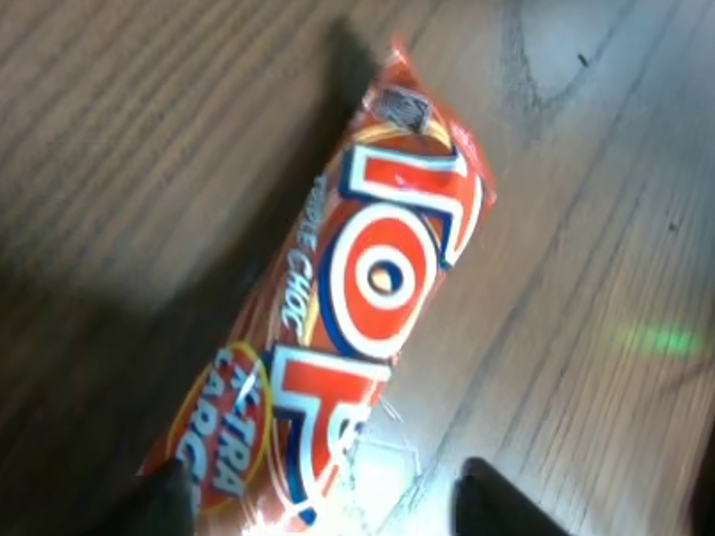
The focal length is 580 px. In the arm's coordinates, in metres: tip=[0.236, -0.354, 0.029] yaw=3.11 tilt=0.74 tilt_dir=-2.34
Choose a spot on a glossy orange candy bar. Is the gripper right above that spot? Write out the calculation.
Glossy orange candy bar: at (378, 284)
Spot straight below the gripper: (281, 473)
Offset right in the image ≈ 0.020 m
Offset up in the image ≈ 0.035 m
Image right, in the arm's axes = (cos(yaw), sin(yaw)) = (cos(3.11), sin(3.11)) = (-1.000, 0.032)
Image up, in the arm's axes = (-sin(yaw), cos(yaw)) = (-0.032, -1.000)
Move = offset right × image right + offset up × image up = 0.020 × (-1.000, 0.032) + 0.035 × (-0.032, -1.000) = (-0.021, -0.034) m
Goal = tip + move = (0.236, -0.354) + (-0.021, -0.034) = (0.215, -0.388) m
Length of the move = √((-0.021)² + (-0.034)²) = 0.040 m
Lined up (within 0.02 m)? 0.040 ≥ 0.02, so no
